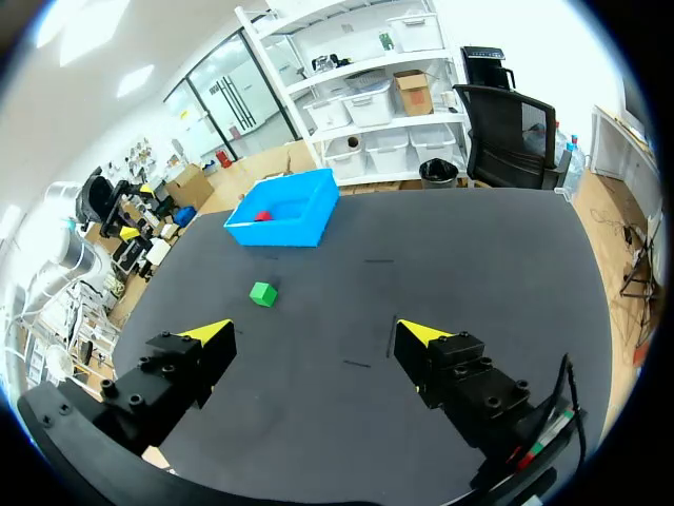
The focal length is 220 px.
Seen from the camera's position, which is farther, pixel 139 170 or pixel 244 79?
pixel 139 170

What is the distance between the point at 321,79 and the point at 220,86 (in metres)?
3.058

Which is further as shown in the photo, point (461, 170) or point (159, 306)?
point (461, 170)

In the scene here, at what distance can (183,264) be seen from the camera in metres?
0.588

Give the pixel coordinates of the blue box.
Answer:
[285,215]

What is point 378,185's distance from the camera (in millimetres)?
1617

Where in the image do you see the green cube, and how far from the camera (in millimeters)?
(263, 294), 347 millimeters

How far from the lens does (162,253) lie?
225.5 centimetres

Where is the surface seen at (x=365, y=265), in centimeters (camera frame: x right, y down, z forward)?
(6.5, 3.0, 34.6)

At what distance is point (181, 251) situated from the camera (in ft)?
2.143

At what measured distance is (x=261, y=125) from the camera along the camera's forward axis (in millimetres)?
3336

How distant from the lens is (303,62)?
1.290 metres

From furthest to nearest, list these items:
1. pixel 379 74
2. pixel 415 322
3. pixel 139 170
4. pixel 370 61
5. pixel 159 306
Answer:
pixel 139 170 > pixel 379 74 > pixel 370 61 > pixel 159 306 > pixel 415 322

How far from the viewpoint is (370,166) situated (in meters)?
1.569

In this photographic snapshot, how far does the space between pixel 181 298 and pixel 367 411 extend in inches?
19.66

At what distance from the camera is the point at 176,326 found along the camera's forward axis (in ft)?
1.355

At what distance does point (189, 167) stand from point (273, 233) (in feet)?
11.969

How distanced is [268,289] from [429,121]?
1314 mm

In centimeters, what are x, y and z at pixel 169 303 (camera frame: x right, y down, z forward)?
(-42.4, 15.5, 48.7)
